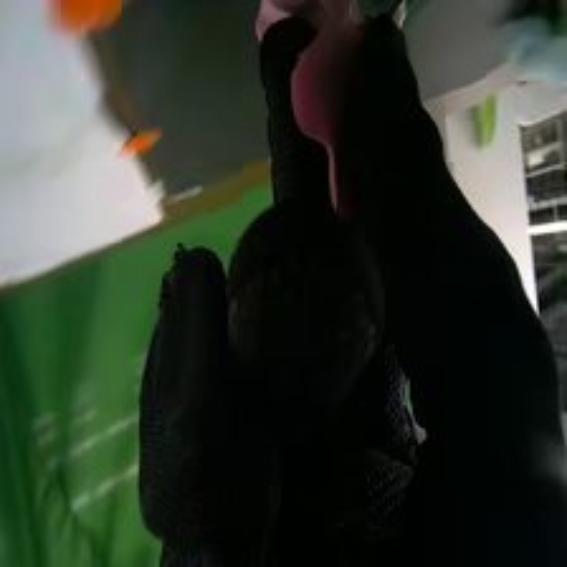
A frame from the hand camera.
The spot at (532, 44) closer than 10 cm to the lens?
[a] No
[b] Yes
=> a
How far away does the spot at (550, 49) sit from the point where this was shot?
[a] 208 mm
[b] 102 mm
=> a
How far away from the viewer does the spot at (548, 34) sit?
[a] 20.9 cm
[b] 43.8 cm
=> a
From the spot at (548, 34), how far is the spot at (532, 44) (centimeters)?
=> 0.9 cm
